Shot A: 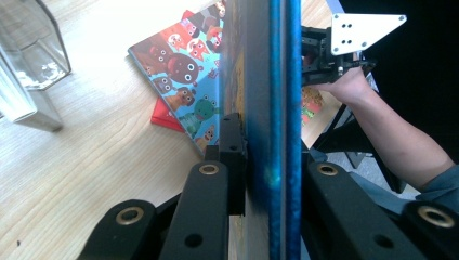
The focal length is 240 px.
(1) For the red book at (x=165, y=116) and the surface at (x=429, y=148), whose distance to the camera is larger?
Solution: I'd go with the surface at (x=429, y=148).
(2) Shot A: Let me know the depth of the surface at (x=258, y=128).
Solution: Close to 7.7 centimetres.
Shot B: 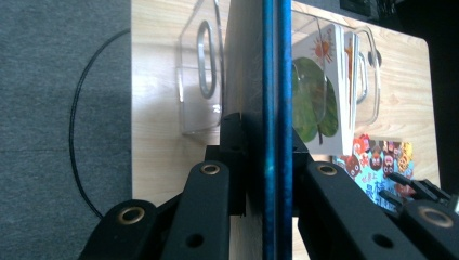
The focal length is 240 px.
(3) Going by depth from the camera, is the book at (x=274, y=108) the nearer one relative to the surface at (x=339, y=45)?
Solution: yes
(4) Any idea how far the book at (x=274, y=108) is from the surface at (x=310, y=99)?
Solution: approx 28.1 centimetres
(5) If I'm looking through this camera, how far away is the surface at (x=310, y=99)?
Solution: Roughly 32.9 centimetres.
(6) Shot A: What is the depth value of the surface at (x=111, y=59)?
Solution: About 30.3 centimetres.
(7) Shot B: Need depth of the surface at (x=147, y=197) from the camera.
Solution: It's 32.1 centimetres away.
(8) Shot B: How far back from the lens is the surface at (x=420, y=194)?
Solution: 49.5 centimetres from the camera.
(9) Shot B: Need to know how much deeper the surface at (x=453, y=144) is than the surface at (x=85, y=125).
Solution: 25.0 centimetres more distance.
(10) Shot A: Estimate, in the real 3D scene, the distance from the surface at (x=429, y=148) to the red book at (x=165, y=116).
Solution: That's roughly 45.5 centimetres.
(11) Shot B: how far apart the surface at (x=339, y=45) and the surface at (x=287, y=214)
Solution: They're about 28.0 centimetres apart.
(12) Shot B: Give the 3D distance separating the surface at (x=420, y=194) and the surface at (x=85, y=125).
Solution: roughly 101.1 centimetres
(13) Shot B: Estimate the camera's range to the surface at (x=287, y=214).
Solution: Close to 6.7 centimetres.
